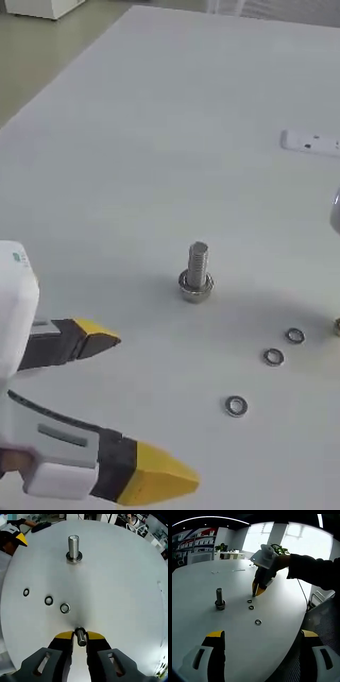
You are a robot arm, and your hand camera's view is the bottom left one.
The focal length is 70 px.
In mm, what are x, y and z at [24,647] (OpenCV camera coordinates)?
(-131, 113, 99)

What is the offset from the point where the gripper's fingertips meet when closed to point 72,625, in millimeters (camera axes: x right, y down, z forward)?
(-12, -16, 1)

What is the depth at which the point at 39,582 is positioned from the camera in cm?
13.8

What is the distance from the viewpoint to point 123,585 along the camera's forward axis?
155mm

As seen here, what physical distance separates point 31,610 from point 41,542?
225 millimetres

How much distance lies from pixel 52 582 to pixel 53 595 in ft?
0.094

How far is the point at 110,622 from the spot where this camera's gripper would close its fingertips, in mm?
64

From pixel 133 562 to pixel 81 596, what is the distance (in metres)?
0.204

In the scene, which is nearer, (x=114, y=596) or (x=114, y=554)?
(x=114, y=596)

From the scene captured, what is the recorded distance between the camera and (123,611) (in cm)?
14.0

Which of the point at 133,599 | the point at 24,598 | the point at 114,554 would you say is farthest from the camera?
the point at 114,554

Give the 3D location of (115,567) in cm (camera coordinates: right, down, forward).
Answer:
(8.0, -7.7, 16.5)

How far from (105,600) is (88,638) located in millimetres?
81

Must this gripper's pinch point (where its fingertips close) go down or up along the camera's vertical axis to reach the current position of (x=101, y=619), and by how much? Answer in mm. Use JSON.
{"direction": "up", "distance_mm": 25}

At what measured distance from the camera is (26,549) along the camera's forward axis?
0.161 meters

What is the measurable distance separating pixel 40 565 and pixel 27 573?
0.039 metres

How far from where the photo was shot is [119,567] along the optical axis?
166 mm

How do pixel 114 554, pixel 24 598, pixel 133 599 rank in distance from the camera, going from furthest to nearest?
pixel 114 554 → pixel 133 599 → pixel 24 598

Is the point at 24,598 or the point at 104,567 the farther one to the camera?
the point at 104,567

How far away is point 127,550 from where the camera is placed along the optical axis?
0.643ft

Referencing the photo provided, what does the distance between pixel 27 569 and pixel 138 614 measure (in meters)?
0.303

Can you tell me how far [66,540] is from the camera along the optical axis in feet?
0.578

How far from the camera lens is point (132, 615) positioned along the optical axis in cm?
14.1

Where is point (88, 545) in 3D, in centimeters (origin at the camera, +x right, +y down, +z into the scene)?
(1.6, -15.3, 17.6)

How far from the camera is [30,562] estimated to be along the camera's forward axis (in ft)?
0.485

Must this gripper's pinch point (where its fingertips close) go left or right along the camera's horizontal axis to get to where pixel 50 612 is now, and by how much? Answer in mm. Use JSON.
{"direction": "left", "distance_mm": 52}

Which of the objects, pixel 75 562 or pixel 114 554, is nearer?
pixel 75 562
